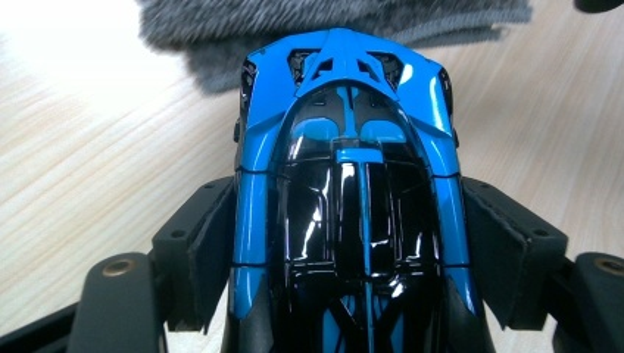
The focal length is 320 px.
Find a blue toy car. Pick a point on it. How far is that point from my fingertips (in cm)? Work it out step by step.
Where the fingertips would meet: pixel (339, 197), depth ≈ 11.4 cm
Blue toy car: pixel (352, 283), depth ≈ 7.0 cm
Ahead = object depth - fingertip depth = 7.0 - 11.4 = -4.4 cm
Right of the fingertips ≈ -0.1 cm
Down from the fingertips ≈ 1.6 cm
Total distance = √(ahead² + right² + down²) = √((-4.4)² + (-0.1)² + 1.6²) = 4.7 cm
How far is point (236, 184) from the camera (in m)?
0.084
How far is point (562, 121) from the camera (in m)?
0.245
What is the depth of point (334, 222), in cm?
7.4
